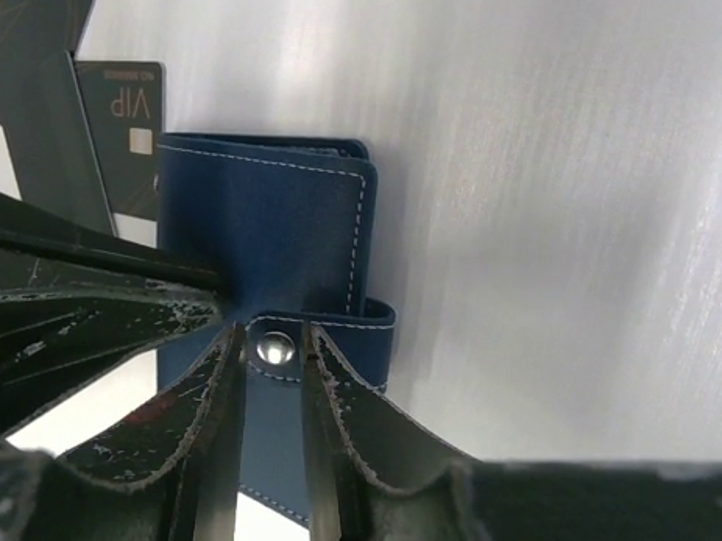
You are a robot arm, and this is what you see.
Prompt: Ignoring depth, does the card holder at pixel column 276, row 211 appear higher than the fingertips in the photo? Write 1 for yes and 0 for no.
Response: 1

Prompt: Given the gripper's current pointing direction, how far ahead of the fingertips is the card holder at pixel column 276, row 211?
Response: 3.3 centimetres

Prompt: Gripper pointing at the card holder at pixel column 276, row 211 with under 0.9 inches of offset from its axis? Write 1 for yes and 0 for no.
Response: 1

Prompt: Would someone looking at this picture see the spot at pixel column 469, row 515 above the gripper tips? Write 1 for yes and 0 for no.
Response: 0

